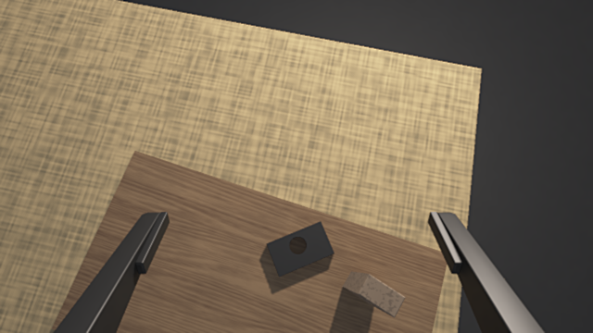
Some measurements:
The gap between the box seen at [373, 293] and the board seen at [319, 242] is 2.8 cm.
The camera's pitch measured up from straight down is 15 degrees.
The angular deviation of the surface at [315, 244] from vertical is 90 degrees.
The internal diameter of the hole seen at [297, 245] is 2.0 cm.
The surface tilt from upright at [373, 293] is 90 degrees.
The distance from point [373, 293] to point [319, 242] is 11.6 cm.
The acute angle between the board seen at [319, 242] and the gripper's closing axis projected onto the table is 22 degrees.
